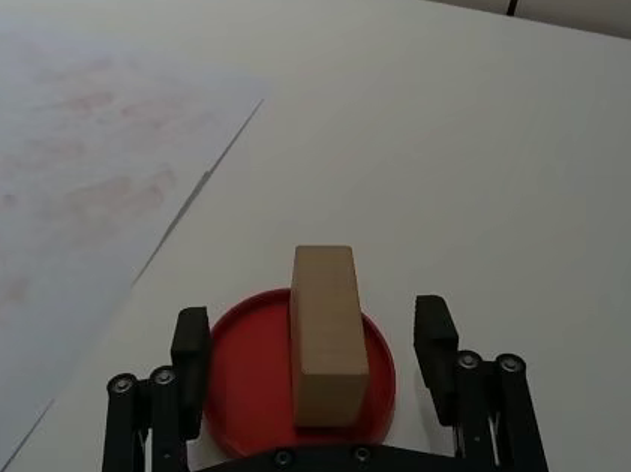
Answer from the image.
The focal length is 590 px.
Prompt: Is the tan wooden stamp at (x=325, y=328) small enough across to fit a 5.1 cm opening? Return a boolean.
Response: true

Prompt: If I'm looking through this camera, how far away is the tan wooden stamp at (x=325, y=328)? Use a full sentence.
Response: The z-distance from the camera to the tan wooden stamp at (x=325, y=328) is 6.9 in.

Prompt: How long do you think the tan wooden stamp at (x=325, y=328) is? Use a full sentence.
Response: Judging from the image, the tan wooden stamp at (x=325, y=328) is about 2.2 in long.

